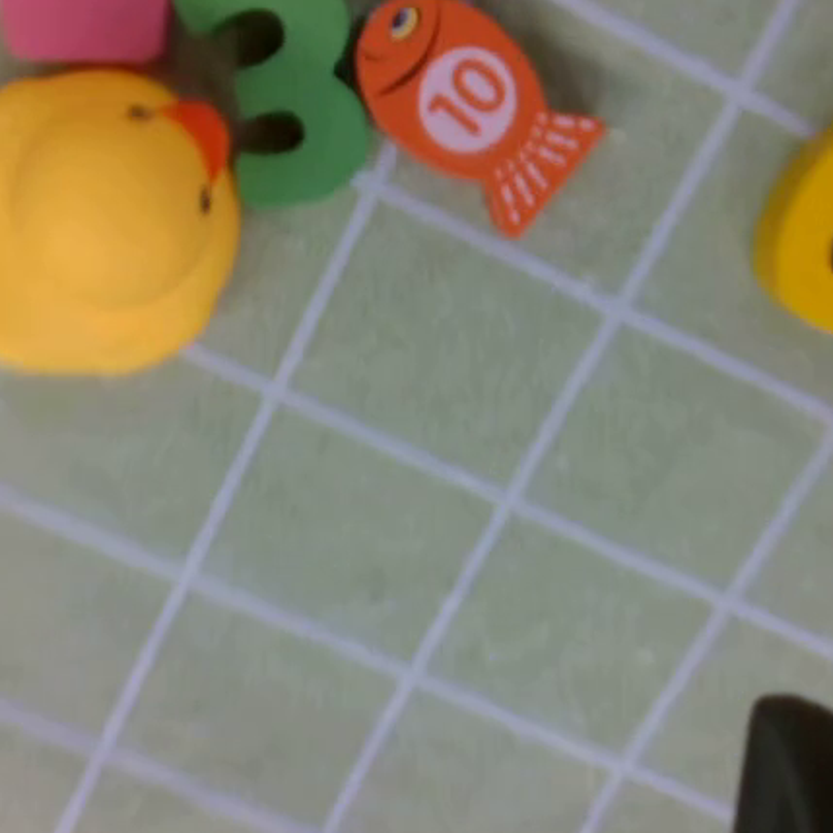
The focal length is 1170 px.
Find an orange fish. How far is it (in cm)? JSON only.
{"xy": [449, 84], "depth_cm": 19.5}
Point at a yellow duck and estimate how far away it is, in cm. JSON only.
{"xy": [86, 237], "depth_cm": 18.3}
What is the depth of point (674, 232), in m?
0.22
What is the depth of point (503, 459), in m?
0.23
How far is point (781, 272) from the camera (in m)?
0.21
